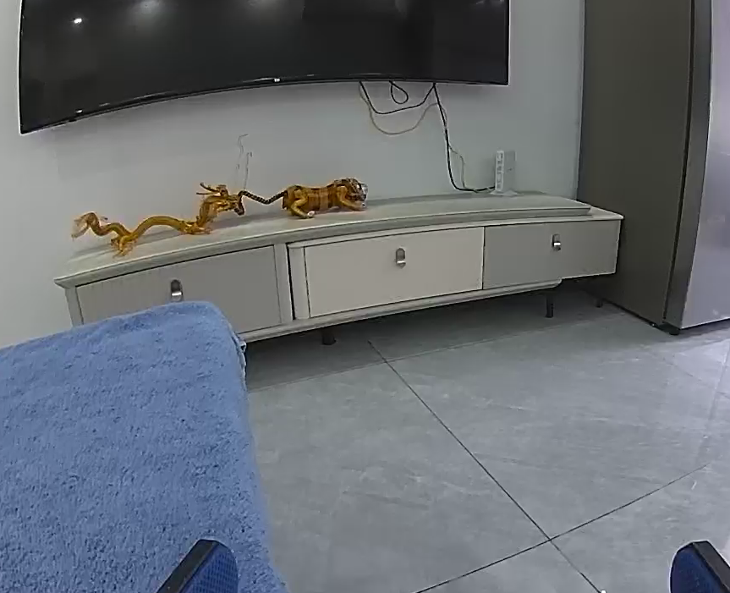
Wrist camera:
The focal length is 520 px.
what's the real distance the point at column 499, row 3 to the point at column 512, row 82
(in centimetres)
approximately 31.8 cm
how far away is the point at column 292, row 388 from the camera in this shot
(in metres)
approximately 1.402 m
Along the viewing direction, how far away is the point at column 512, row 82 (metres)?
approximately 1.775 m
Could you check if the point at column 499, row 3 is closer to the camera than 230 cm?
yes
